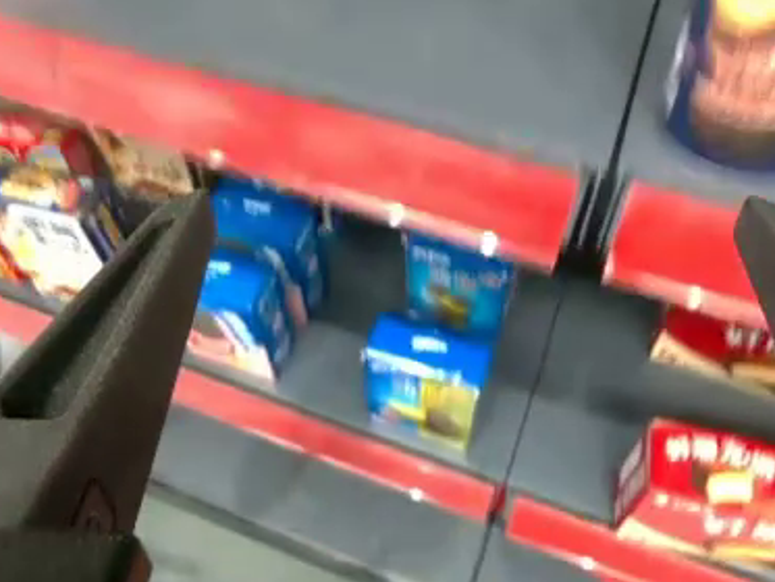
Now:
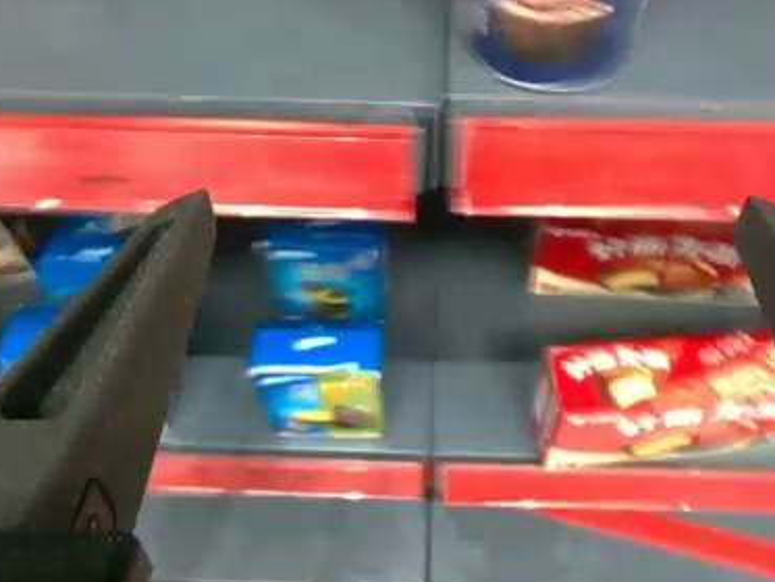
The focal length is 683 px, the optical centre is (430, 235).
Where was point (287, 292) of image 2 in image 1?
[417, 288]
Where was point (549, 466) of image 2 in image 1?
[619, 533]
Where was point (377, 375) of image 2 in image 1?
[475, 390]
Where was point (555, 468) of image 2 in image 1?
[625, 537]
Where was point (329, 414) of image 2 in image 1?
[421, 413]
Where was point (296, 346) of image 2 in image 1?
[410, 341]
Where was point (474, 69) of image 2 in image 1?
[651, 134]
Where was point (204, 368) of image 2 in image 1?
[324, 337]
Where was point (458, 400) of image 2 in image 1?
[545, 438]
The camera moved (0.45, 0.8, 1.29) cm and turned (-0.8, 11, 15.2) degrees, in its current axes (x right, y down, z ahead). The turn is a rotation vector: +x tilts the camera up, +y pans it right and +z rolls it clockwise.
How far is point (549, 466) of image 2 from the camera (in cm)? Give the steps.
Same point in image 1: (619, 533)
Lens distortion: small
Without the rotation = (619, 533) rotated by (0.8, -11, -15.2) degrees = (550, 469)
Shift in y = 469 - 466 = 3 px, too small to triangulate
Depth ~ 57.4 cm
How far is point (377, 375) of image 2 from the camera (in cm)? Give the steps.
Same point in image 1: (475, 390)
Lens distortion: small
Without the rotation = (475, 390) rotated by (0.8, -11, -15.2) degrees = (383, 380)
Shift in x = 383 - 377 = 6 px, too small to triangulate
Depth ~ 51.1 cm
